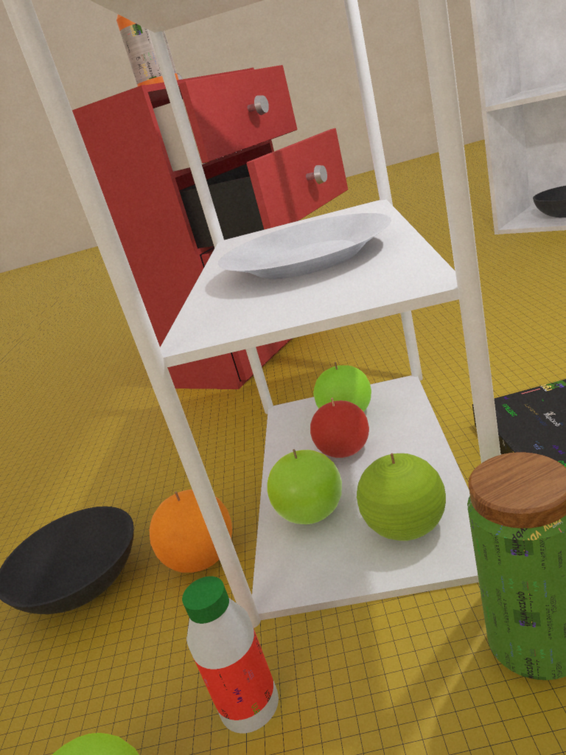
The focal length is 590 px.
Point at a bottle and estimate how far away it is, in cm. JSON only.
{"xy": [229, 656], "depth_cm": 40.0}
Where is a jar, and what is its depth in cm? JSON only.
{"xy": [522, 559], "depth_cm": 36.1}
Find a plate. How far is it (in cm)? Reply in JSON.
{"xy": [305, 246], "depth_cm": 60.0}
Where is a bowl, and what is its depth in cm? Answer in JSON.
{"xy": [68, 561], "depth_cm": 66.2}
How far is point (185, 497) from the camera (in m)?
0.589
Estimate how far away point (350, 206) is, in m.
2.242
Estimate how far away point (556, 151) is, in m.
1.426
